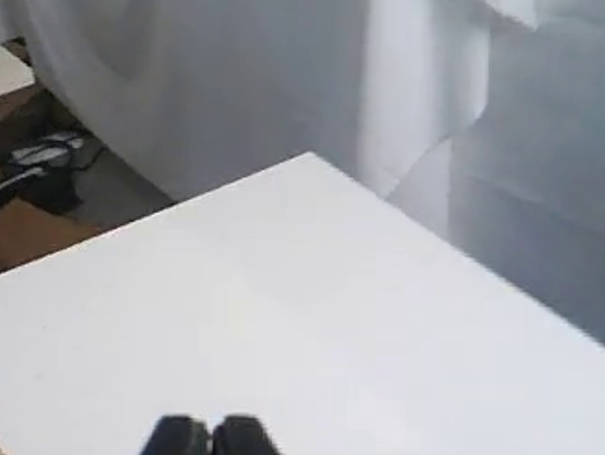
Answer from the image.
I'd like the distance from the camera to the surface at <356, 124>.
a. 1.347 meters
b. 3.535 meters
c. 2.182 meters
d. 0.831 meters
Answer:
a
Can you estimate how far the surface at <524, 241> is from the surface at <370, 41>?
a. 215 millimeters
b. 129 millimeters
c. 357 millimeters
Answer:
c
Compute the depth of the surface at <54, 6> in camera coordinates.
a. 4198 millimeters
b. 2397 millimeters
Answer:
b
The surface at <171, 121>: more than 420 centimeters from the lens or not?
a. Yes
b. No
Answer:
b
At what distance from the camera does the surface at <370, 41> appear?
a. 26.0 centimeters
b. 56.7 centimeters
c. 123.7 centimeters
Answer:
c
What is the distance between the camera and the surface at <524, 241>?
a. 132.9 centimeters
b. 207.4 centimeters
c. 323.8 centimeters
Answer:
a
